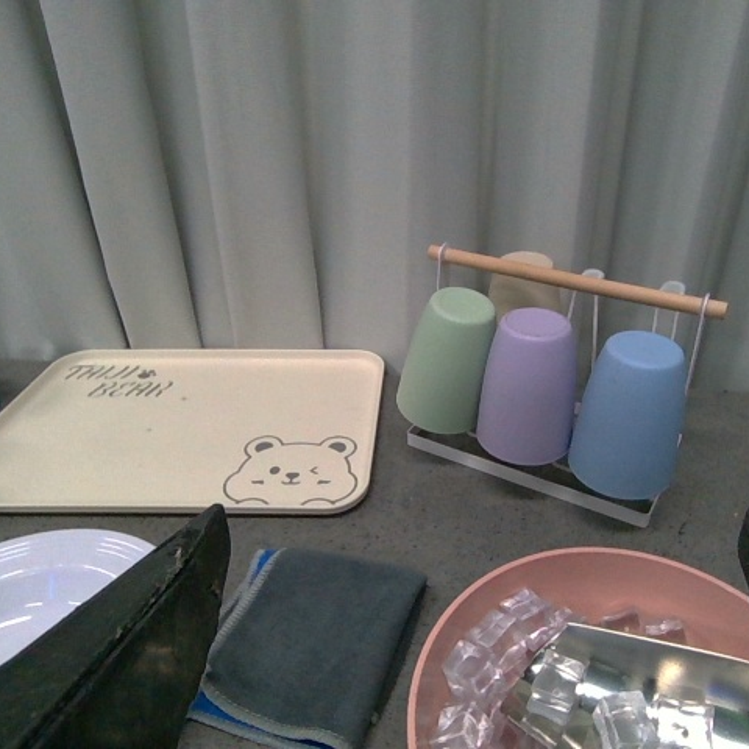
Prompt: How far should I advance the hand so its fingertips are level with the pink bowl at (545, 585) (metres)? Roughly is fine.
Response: roughly 0.16 m

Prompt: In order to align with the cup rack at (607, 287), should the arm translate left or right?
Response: right

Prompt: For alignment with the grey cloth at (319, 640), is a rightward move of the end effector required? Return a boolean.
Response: false

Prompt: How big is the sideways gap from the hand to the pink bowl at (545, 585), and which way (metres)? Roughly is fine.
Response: right by 0.06 m

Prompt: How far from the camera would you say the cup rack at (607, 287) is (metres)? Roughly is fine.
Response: roughly 0.50 m

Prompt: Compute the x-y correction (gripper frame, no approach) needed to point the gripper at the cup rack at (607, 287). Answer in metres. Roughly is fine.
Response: right by 0.14 m and down by 0.11 m

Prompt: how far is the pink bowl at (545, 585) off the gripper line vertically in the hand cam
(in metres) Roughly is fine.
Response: down by 0.20 m

